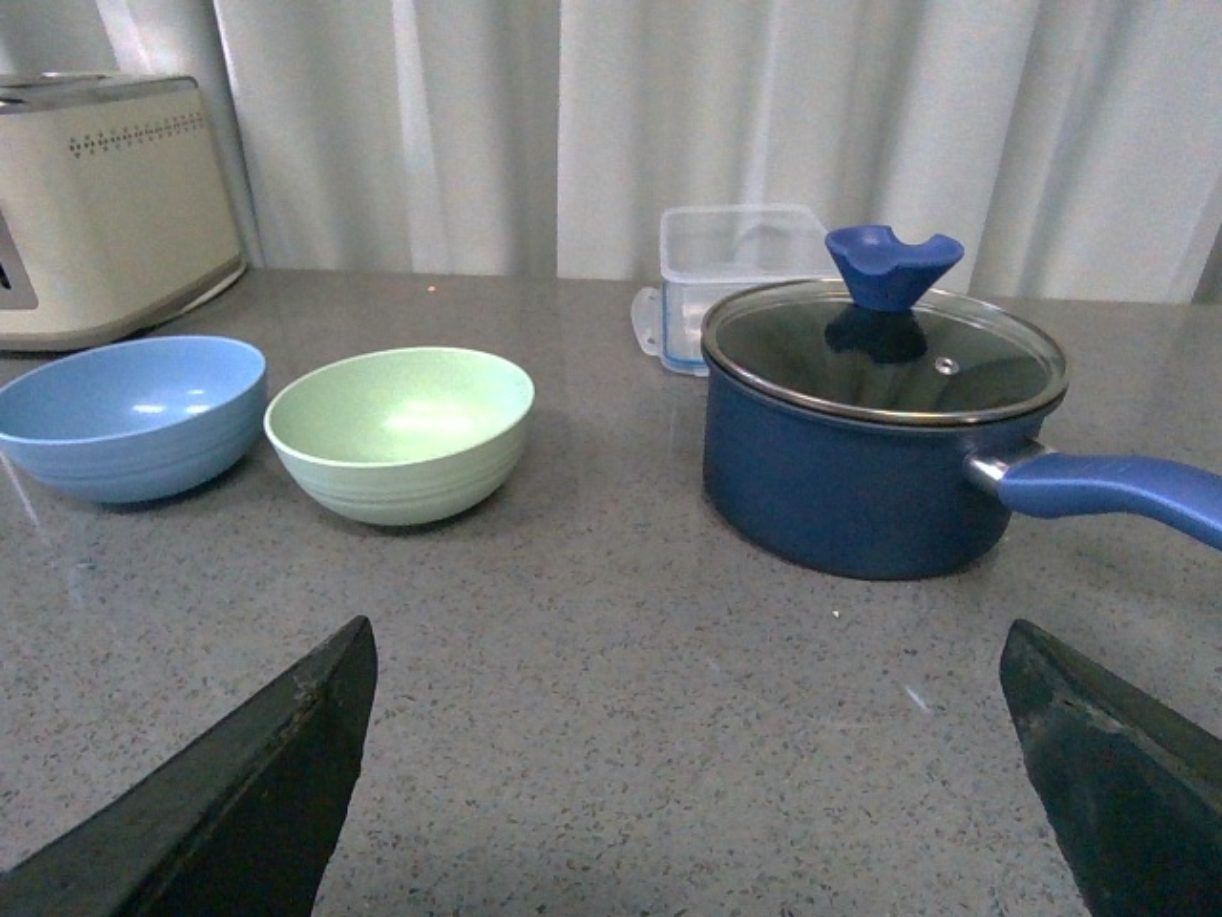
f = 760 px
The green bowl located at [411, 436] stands 53 mm high.
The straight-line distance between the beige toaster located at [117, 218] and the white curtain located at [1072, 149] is 774 mm.
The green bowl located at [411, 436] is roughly 119 mm across.
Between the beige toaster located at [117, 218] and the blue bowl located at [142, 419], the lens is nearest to the blue bowl.
